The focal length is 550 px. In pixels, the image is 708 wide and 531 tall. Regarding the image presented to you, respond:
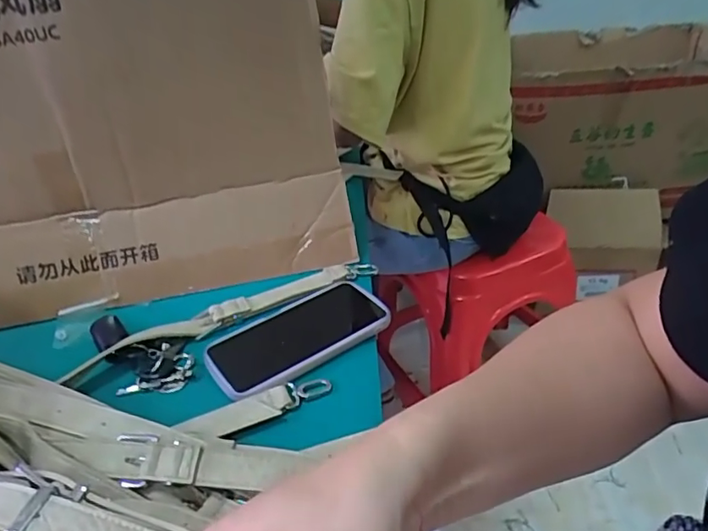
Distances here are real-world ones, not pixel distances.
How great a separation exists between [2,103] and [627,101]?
1250mm

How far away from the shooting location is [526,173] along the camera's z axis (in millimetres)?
1036

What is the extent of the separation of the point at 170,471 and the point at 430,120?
0.653m

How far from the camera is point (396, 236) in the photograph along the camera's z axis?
3.228 ft

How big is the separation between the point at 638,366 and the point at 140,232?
50.6cm

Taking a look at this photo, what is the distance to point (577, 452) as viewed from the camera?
29.7 centimetres

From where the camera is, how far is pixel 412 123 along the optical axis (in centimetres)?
83.2

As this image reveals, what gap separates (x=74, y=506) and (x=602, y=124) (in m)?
1.351

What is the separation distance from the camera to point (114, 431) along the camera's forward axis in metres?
0.383

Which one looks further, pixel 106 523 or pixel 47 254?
pixel 47 254

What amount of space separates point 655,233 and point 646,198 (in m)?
0.095

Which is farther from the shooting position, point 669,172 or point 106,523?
point 669,172

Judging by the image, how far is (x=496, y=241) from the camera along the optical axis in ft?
3.322

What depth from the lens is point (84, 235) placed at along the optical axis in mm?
602

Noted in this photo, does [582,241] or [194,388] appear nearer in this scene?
[194,388]

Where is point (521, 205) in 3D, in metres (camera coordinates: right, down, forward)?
(0.310, -0.110, 1.012)

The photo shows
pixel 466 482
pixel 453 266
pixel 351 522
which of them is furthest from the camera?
pixel 453 266

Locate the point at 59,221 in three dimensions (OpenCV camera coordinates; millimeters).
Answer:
(-319, -48, 593)

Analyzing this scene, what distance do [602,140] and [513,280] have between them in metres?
0.543

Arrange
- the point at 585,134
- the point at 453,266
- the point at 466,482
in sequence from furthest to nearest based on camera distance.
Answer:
the point at 585,134 → the point at 453,266 → the point at 466,482

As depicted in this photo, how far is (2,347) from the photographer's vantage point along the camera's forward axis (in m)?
0.580

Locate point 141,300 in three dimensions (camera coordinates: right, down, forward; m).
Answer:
(-0.241, 0.040, 0.620)

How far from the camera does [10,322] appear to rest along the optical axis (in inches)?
23.59
